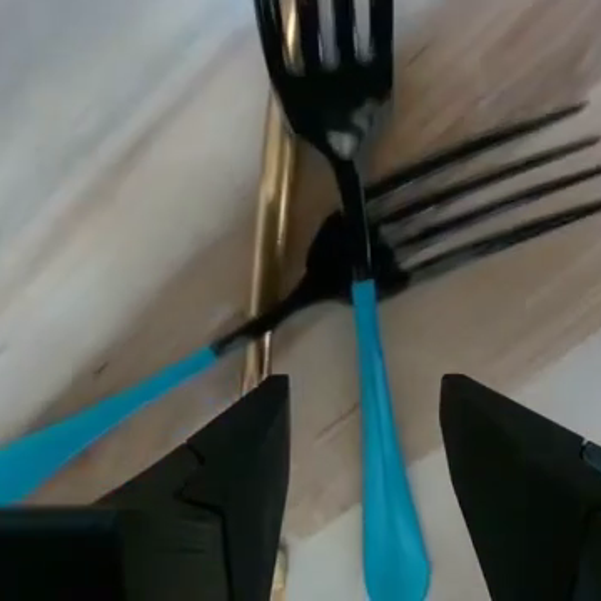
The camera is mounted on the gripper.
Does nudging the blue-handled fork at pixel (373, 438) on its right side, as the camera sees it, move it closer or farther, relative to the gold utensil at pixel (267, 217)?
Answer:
closer
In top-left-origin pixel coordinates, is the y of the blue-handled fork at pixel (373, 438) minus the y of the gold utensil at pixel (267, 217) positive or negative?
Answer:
positive
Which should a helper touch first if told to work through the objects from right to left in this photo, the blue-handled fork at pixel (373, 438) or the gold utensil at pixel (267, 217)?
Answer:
the blue-handled fork
